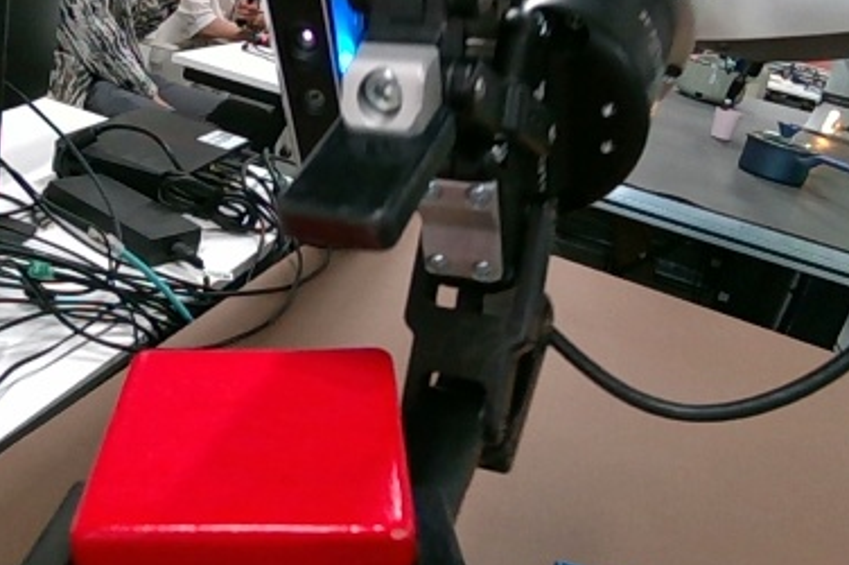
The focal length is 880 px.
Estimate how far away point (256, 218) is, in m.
1.117
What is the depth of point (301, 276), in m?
1.008
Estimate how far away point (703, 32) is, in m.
0.318
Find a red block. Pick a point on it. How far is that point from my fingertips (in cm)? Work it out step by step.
Where the fingertips would meet: at (255, 530), depth ~ 16.4 cm
Red block: at (244, 545), depth ~ 11.9 cm
Ahead = object depth - fingertip depth = 11.9 - 16.4 = -4.5 cm
Right of the fingertips ~ 0.1 cm
Down from the fingertips ~ -1.5 cm
Distance = sqrt(ahead**2 + right**2 + down**2) = sqrt((-4.5)**2 + 0.1**2 + (-1.5)**2) = 4.7 cm
